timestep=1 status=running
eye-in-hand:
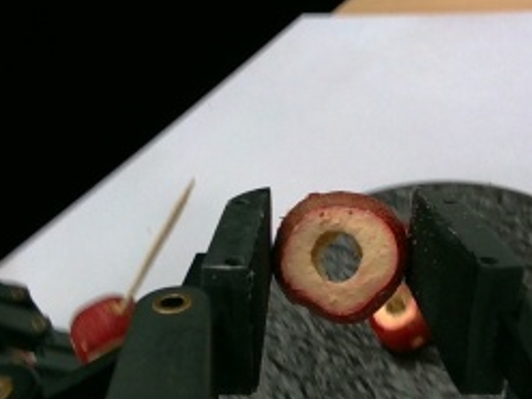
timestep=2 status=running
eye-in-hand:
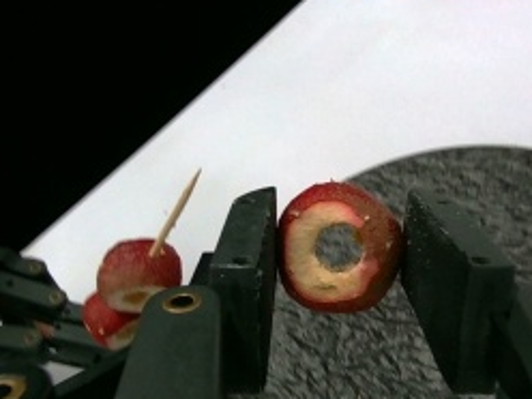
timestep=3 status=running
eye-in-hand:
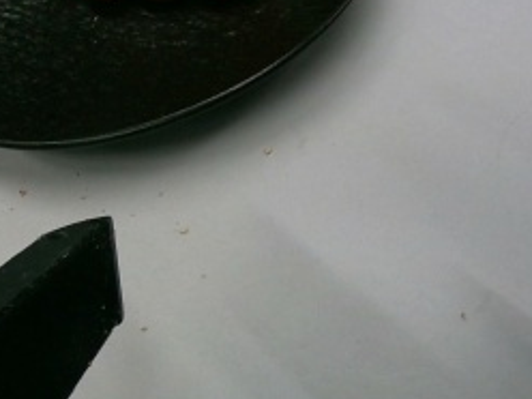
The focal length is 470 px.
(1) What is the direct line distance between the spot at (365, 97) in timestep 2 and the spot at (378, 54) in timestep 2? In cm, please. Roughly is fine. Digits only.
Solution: 6
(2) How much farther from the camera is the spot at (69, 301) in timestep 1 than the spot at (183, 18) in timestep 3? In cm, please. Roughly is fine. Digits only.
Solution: 18
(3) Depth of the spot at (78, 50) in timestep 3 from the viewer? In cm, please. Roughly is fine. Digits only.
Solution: 20
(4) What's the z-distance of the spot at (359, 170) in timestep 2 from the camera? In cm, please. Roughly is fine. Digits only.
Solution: 30
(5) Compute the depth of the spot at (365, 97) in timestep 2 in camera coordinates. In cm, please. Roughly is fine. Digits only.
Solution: 35
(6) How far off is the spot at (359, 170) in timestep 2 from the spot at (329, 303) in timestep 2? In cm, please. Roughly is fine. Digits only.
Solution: 22
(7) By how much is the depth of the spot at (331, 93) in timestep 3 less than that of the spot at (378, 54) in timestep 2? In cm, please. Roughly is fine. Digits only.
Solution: 22
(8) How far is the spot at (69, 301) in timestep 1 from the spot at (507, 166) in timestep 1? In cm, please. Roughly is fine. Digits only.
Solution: 34
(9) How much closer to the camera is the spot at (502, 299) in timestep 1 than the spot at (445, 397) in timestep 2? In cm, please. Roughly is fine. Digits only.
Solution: 10
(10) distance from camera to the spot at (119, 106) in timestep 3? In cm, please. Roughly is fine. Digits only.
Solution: 17
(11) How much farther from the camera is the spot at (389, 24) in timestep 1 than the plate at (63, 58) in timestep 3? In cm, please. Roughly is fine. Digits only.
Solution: 26
